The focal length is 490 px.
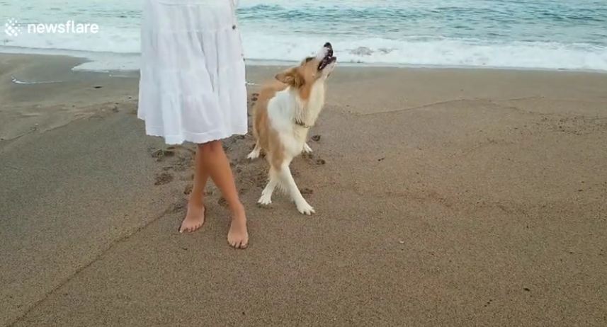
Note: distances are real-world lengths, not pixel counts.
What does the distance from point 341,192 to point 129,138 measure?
1939 mm

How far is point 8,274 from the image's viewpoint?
2.49m

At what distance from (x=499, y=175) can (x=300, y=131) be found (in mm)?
1467

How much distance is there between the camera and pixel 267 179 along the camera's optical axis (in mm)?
3586

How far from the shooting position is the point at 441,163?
3658 mm

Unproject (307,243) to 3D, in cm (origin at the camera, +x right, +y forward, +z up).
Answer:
(2, 279, -46)

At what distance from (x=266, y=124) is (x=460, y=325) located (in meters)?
1.76

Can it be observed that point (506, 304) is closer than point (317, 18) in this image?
Yes

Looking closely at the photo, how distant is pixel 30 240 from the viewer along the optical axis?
277 cm

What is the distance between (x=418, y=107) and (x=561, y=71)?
2.77 m

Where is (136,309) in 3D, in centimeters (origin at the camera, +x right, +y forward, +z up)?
(-77, 226, -68)

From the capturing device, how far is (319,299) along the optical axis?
232cm

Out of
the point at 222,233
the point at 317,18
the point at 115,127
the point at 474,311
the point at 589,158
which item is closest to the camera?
the point at 474,311

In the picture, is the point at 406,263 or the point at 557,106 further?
the point at 557,106

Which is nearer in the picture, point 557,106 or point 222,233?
point 222,233

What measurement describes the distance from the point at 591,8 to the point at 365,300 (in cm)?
1019

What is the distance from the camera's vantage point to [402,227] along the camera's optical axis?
2896 mm

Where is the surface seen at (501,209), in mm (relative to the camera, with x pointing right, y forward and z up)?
(1233, 3047, -289)

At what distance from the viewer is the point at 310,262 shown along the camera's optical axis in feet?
8.56

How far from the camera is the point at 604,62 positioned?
271 inches

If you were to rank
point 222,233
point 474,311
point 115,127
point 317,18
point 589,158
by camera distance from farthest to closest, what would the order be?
1. point 317,18
2. point 115,127
3. point 589,158
4. point 222,233
5. point 474,311

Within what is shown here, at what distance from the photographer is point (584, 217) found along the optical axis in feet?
9.60

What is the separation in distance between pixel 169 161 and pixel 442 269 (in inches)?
86.6
